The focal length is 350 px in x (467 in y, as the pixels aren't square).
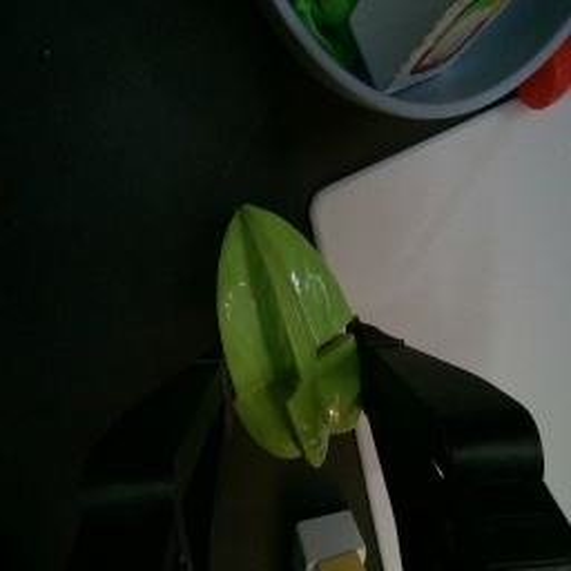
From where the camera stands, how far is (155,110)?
0.464 feet

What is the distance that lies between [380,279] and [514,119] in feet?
0.271

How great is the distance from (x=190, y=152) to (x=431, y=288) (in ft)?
0.405

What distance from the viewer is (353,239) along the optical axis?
6.31 inches

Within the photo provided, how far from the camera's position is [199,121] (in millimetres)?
146

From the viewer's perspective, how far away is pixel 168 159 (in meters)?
0.147

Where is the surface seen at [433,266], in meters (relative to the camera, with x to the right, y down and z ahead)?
(0.072, -0.008, 0.171)

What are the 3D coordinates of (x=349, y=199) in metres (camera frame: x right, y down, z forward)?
(0.028, -0.030, 0.157)

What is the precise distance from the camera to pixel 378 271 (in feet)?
0.545

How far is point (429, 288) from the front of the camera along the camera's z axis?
0.173m

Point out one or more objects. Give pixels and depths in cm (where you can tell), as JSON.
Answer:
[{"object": "starfruit", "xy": [286, 324]}, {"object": "cutting board", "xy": [458, 246], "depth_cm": 17.1}]

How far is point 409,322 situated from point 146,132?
0.454 feet

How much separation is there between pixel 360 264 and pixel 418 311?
0.037 metres

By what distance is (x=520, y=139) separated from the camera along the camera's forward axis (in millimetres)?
163

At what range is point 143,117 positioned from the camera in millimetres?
141
